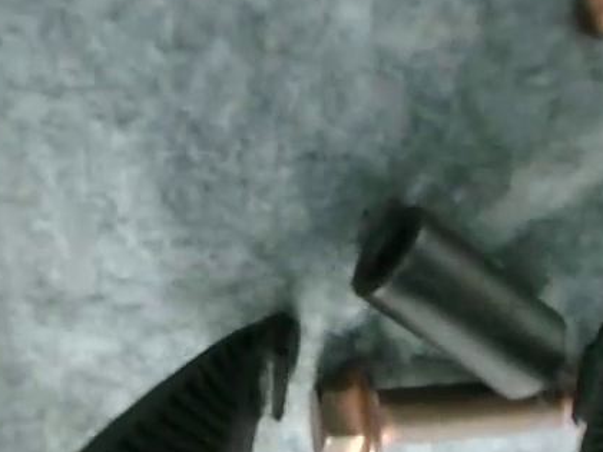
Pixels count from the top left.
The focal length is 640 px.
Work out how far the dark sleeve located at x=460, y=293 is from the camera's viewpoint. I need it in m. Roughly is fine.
0.10 m
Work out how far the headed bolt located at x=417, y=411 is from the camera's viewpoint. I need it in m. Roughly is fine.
0.11 m
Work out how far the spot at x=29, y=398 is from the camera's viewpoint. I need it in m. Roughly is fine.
0.11 m
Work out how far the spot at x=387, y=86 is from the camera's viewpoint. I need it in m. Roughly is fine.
0.09 m
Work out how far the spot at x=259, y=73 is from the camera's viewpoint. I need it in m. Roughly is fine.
0.09 m
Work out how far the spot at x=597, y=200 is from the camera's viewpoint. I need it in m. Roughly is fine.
0.10 m
